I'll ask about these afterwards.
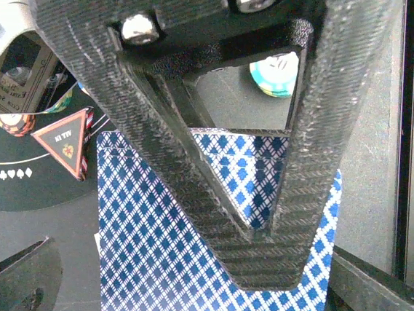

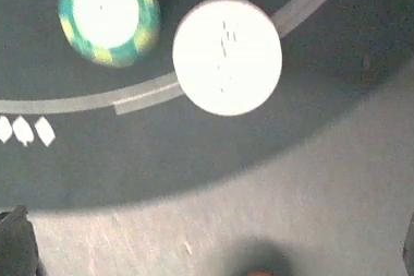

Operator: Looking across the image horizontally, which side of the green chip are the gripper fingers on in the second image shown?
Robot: right
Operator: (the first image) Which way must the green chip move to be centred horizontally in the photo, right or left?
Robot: left
